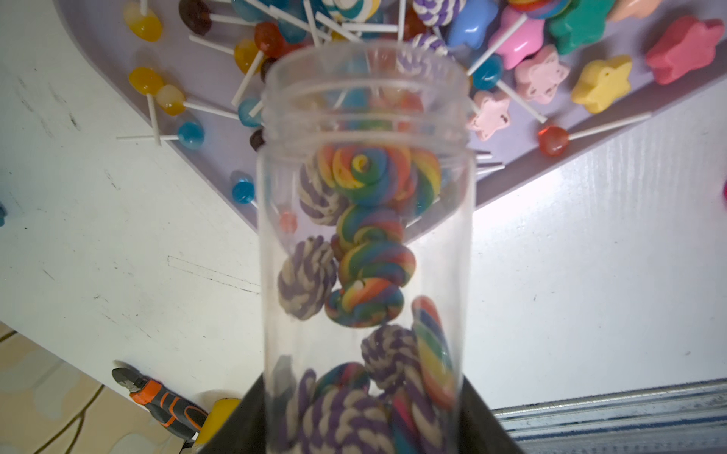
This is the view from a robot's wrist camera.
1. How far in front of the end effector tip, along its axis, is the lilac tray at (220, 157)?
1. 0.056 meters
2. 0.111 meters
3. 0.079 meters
2.
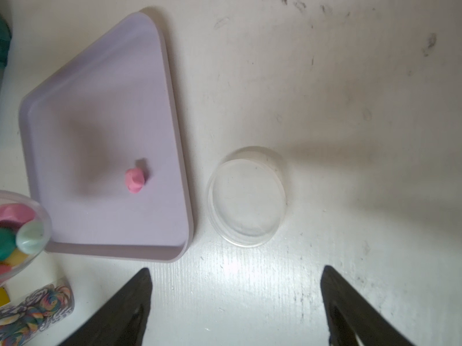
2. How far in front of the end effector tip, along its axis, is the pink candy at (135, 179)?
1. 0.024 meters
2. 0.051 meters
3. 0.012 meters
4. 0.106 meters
4.
